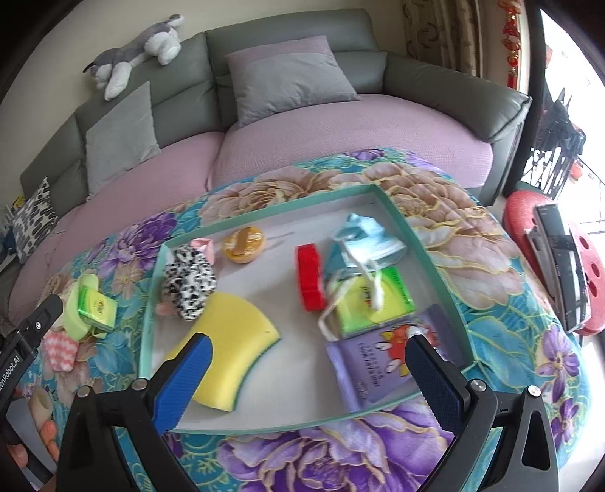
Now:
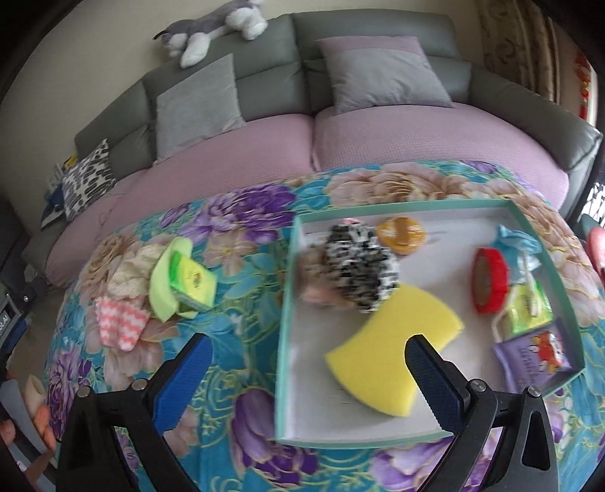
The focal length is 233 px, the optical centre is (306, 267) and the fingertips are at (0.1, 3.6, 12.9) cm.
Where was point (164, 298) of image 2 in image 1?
[78, 325]
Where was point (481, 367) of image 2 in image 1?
[315, 367]
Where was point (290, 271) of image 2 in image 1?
[151, 292]
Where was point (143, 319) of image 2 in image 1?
[74, 344]
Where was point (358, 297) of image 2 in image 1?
[178, 308]
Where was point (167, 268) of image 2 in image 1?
[76, 301]
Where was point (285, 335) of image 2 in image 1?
[145, 345]
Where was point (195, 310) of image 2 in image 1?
[105, 332]
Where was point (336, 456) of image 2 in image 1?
[193, 443]
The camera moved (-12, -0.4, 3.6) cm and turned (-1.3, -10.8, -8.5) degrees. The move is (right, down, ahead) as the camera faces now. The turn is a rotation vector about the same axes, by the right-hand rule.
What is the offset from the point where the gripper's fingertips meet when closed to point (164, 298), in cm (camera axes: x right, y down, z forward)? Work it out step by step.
Match in image 1: (78, 325)
Lens distortion: too large to triangulate
Depth by eye ≈ 18.5 cm
Right of the camera ≈ -13.2 cm
Down from the camera ≈ 2.9 cm
Offset = (right, down, depth) - fingertips = (-13.2, 2.9, 18.5) - (0.1, 3.6, 12.9) = (-13.3, -0.7, 5.6) cm
If I closed now, would that point be between the fingertips? no
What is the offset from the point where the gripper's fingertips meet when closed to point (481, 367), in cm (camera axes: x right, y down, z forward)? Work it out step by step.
Match in image 1: (315, 367)
Lens distortion: too large to triangulate
Depth by eye ≈ 14.4 cm
Right of the camera ≈ 15.1 cm
Down from the camera ≈ 8.6 cm
Offset = (right, down, depth) - fingertips = (15.1, 8.6, 14.4) - (0.1, 3.6, 12.9) = (15.0, 5.0, 1.5) cm
If I closed now, would that point be between the fingertips? no
